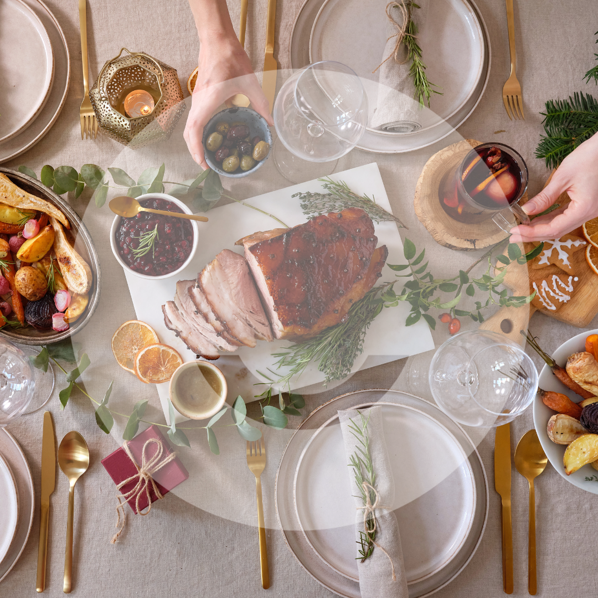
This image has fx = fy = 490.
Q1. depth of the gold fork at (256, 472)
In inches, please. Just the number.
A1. 24.5

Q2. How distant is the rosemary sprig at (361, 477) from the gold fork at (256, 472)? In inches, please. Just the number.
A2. 5.3

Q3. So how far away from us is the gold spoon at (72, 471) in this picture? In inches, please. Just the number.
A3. 24.8

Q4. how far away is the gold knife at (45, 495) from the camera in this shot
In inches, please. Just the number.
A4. 24.8

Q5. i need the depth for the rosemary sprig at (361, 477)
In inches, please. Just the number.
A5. 23.0

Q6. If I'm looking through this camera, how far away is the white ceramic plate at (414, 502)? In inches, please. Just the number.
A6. 23.8

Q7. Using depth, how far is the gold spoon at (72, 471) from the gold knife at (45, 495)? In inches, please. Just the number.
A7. 1.9

